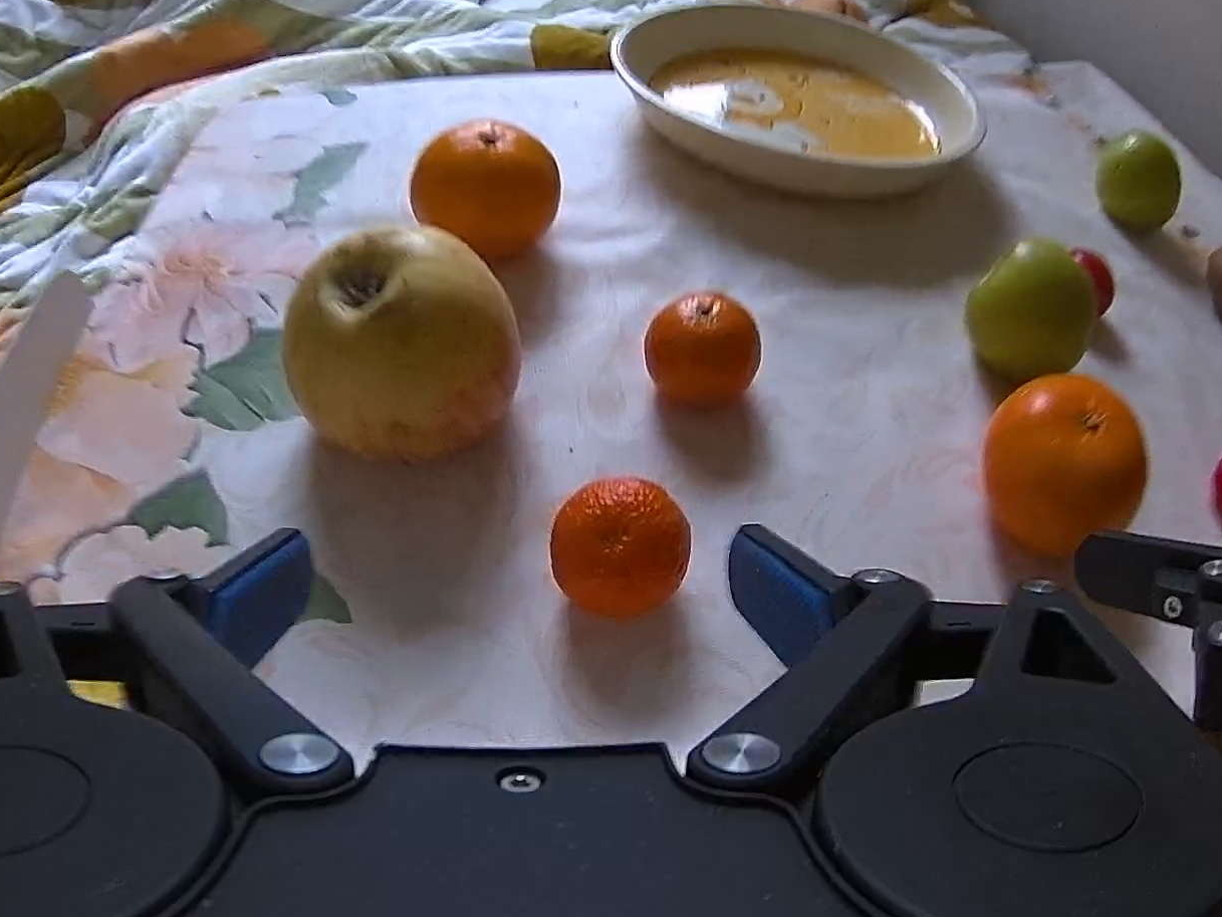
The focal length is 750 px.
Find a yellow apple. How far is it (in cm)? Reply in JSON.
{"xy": [399, 321], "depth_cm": 19.2}
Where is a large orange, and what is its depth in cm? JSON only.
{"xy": [1062, 448], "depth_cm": 16.9}
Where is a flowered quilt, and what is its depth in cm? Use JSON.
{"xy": [64, 149], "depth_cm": 78.4}
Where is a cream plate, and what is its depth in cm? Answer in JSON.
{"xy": [683, 31], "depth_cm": 40.1}
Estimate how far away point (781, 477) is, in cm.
21.6
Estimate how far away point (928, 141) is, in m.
0.342
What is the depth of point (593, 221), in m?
0.306
